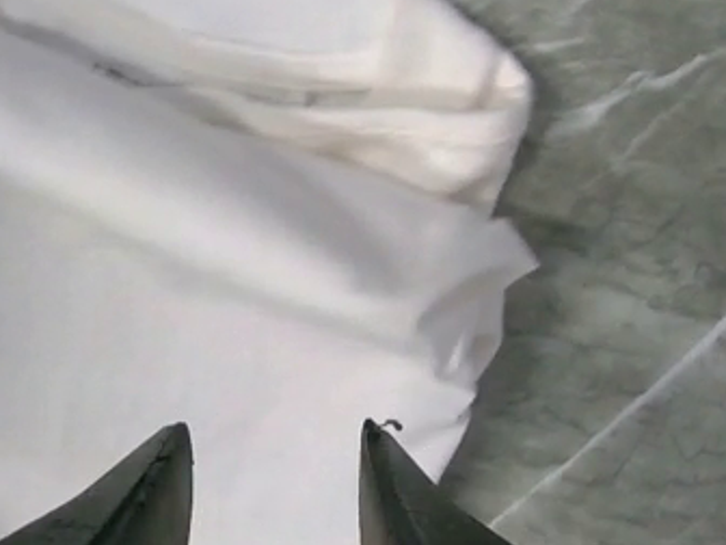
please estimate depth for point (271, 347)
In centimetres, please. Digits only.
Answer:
24
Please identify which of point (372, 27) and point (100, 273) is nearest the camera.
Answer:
point (372, 27)
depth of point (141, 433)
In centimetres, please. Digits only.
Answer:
27
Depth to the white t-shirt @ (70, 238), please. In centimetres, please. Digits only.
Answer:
27
